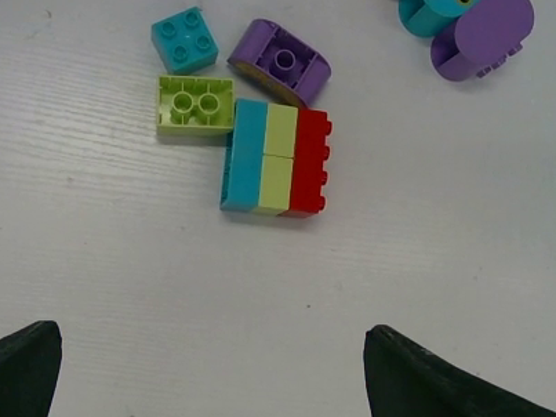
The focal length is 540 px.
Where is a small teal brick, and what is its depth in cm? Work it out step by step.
Position in the image: (182, 37)
Endpoints: (171, 17), (197, 69)
Apparent span = sqrt((197 - 171)^2 + (69 - 17)^2) = 58 px
True span ≈ 3.4 cm
Depth = focal length * true span / apparent span = 540 * 3.4 / 58 = 31.7 cm
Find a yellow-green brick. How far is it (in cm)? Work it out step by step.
Position in the image: (280, 116)
Endpoints: (279, 156), (283, 105)
Apparent span = sqrt((283 - 279)^2 + (156 - 105)^2) = 51 px
True span ≈ 3.1 cm
Depth = focal length * true span / apparent span = 540 * 3.1 / 51 = 32.8 cm
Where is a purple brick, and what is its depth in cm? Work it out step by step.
Position in the image: (271, 57)
Endpoints: (243, 37), (319, 90)
Apparent span = sqrt((319 - 243)^2 + (90 - 37)^2) = 93 px
True span ≈ 5.8 cm
Depth = focal length * true span / apparent span = 540 * 5.8 / 93 = 33.7 cm
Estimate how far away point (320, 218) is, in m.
0.361
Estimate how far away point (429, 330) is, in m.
0.371
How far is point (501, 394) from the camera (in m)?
0.094
